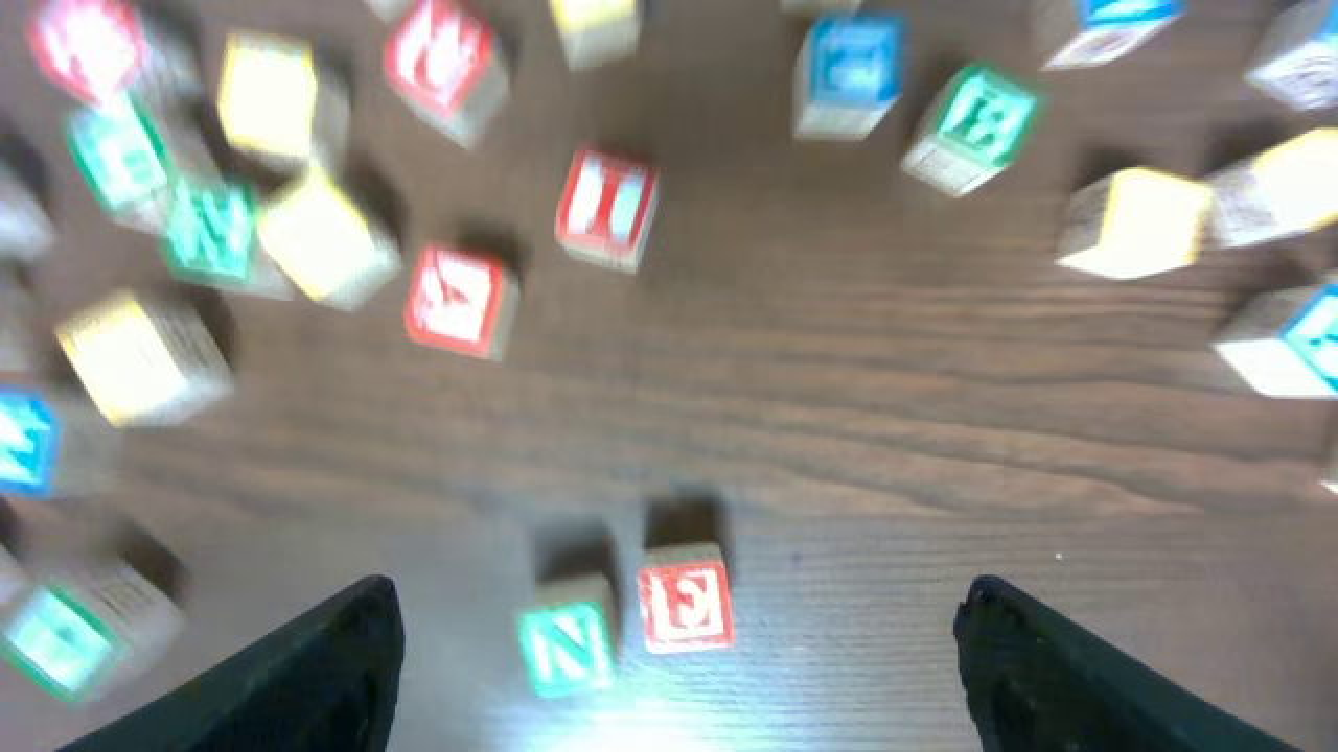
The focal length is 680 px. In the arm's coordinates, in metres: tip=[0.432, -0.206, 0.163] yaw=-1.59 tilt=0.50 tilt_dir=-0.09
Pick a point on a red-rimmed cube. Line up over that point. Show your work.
Red-rimmed cube: at (463, 306)
Spot straight below the gripper: (654, 483)
Error right in the picture: about -0.067 m
Error up in the picture: about 0.064 m
Picture right, in the arm's axes = (cos(yaw), sin(yaw)) = (cos(-1.59), sin(-1.59)) = (-0.019, -1.000)
Picture up, in the arm's axes = (-sin(yaw), cos(yaw)) = (1.000, -0.019)
Move = error right * picture right + error up * picture up = -0.067 * (-0.019, -1.000) + 0.064 * (1.000, -0.019) = (0.065, 0.066) m
New position = tip + move = (0.432, -0.206) + (0.065, 0.066) = (0.497, -0.140) m
Distance to move = sqrt(0.065^2 + 0.066^2) = 0.093 m
Lined up before the move (within 0.02 m)? 0.093 >= 0.02, so no
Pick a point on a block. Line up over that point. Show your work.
Block: at (983, 115)
Spot straight below the gripper: (654, 483)
Error right in the picture: about 0.113 m
Error up in the picture: about 0.132 m
Picture right, in the arm's axes = (cos(yaw), sin(yaw)) = (cos(-1.59), sin(-1.59)) = (-0.019, -1.000)
Picture up, in the arm's axes = (-sin(yaw), cos(yaw)) = (1.000, -0.019)
Move = error right * picture right + error up * picture up = 0.113 * (-0.019, -1.000) + 0.132 * (1.000, -0.019) = (0.130, -0.116) m
New position = tip + move = (0.432, -0.206) + (0.130, -0.116) = (0.562, -0.322) m
Distance to move = sqrt(0.130^2 + (-0.116)^2) = 0.174 m
Lined up before the move (within 0.02 m)? 0.174 >= 0.02, so no
